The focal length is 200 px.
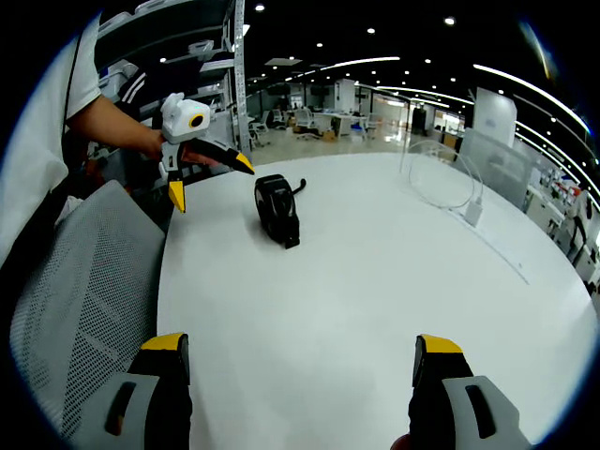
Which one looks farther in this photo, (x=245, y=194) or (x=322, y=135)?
(x=322, y=135)

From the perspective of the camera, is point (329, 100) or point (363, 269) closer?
point (363, 269)

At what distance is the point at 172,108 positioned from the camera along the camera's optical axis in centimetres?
20.8

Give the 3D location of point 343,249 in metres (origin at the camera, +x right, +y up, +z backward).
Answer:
(0.056, -0.016, -0.272)

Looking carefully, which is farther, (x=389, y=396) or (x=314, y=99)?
(x=314, y=99)

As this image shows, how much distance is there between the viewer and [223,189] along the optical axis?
0.47 metres

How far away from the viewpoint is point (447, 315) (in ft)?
0.57

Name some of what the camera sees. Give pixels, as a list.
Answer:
- grey mesh chair [75, 300]

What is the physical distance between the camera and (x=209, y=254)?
0.28 m

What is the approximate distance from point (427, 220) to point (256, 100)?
579.5cm

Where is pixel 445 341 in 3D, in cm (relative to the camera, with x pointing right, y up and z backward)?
(8.3, -6.0, -8.2)

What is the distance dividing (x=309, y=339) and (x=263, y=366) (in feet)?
0.17

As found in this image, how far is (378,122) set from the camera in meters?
4.29

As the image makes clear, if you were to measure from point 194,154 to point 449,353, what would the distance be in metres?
0.42

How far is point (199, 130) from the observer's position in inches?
10.39

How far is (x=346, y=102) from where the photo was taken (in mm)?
4537

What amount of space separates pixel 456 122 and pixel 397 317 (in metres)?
6.25

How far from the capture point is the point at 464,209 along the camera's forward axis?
365 mm
